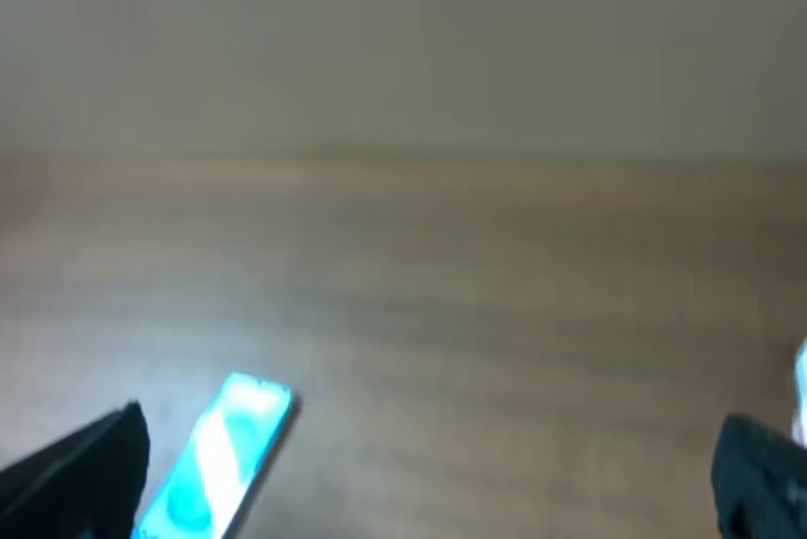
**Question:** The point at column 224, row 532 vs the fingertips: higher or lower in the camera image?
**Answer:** The point at column 224, row 532 is lower in the camera image.

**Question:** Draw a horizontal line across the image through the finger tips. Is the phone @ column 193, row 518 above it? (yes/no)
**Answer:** No.

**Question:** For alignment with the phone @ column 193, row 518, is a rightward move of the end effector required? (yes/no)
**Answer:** no

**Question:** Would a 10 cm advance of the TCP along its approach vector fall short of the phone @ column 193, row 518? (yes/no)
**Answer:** yes

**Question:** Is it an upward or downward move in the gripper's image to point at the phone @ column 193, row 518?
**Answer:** Direction: down.

